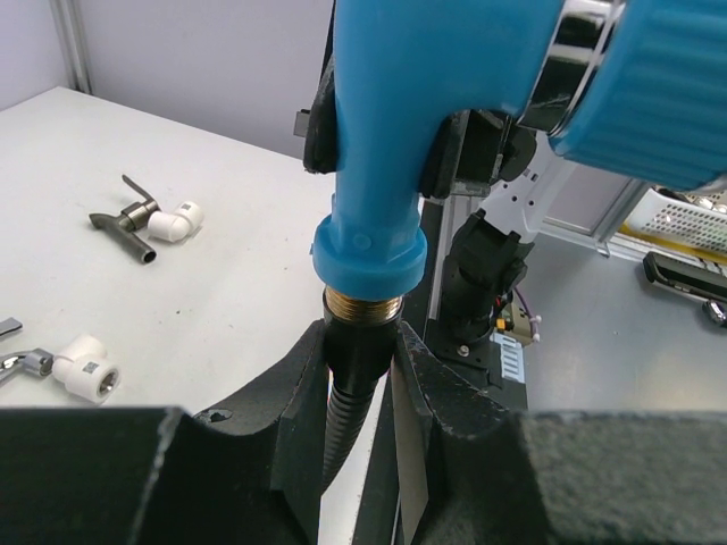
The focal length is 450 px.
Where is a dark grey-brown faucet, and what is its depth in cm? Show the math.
Pixel: (122, 226)
Edge pixels: (118, 242), (153, 197)
Apparent size = √((153 - 118)² + (242 - 197)²) = 57 px
Physical size ≈ 7.6 cm
Distance from the camera = focal length × physical size / apparent size = 450 × 7.6 / 57 = 60.0 cm
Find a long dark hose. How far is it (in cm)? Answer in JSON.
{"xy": [347, 409], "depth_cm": 14.4}
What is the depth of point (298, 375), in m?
0.097
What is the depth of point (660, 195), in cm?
81.1
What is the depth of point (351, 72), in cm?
7.2
